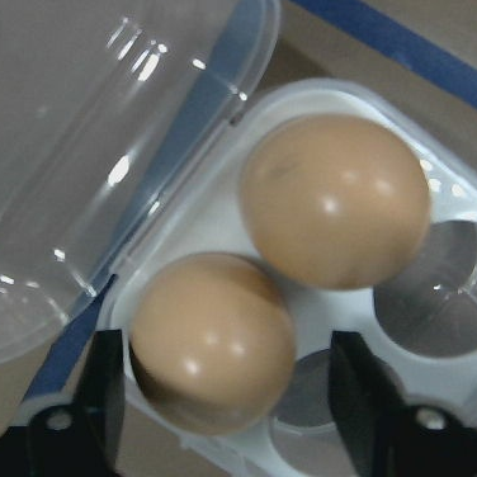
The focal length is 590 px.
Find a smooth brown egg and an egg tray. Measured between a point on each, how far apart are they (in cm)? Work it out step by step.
Smooth brown egg: pixel (212, 338), depth: about 13.1 cm
Egg tray: pixel (475, 312), depth: about 17.2 cm
Gap across the image: about 8.0 cm
Depth gap = 17.2 - 13.1 = 4.1 cm
Total distance = sqrt(gap across the image^2 + depth gap^2) = sqrt(8.0^2 + 4.1^2) = 9.0 cm
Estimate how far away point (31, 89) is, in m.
0.17
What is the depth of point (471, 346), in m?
0.16
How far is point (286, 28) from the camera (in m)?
0.17
